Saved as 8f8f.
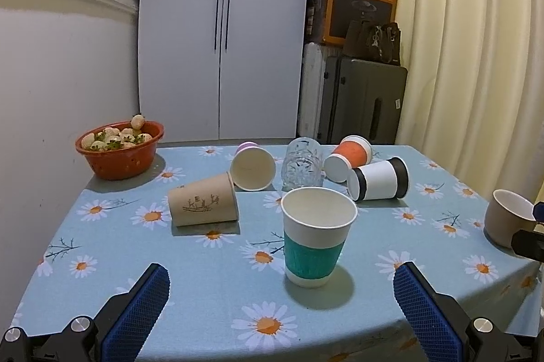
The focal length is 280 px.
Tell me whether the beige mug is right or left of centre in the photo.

Right

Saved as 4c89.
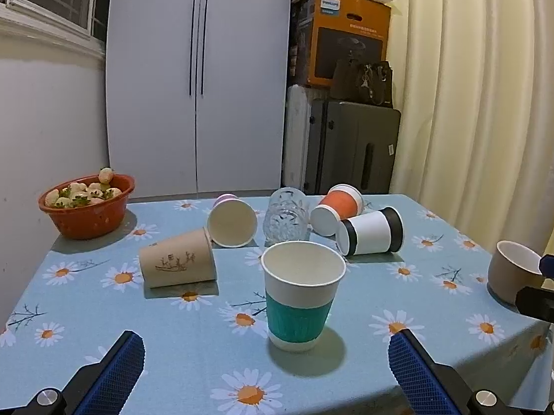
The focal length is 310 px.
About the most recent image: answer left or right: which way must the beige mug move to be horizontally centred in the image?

Left

